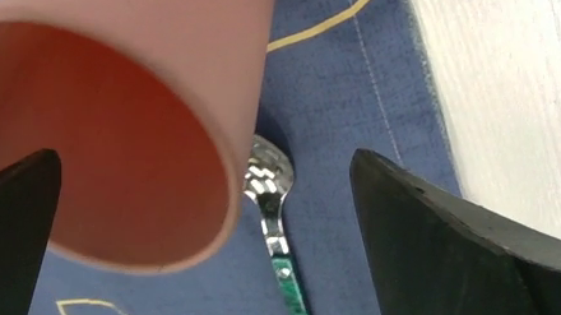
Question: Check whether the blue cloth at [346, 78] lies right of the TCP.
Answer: yes

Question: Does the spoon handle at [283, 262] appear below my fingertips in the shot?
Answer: Yes.

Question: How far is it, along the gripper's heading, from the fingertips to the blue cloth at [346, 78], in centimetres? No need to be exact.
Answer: About 7 centimetres, forward only.

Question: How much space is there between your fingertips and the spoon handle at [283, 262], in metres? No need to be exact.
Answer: roughly 0.17 metres

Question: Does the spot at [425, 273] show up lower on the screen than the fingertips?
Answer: Yes.

